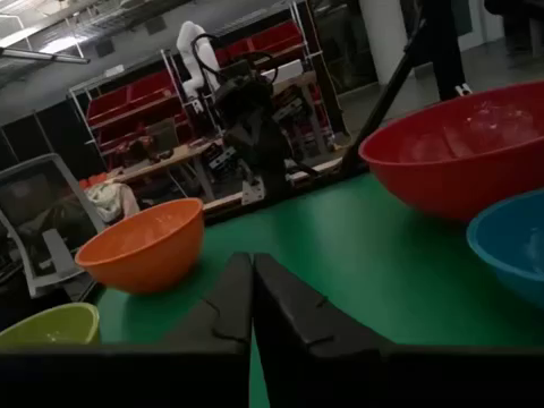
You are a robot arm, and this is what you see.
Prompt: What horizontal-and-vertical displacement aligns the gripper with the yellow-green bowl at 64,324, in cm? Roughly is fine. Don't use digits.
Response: Twenty-one centimetres left, twenty-three centimetres down.

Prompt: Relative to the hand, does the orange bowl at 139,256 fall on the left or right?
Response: Left.

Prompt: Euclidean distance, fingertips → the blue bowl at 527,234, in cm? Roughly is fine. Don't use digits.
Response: Thirty-four centimetres.

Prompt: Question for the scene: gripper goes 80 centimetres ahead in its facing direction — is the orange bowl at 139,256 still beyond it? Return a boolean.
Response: False

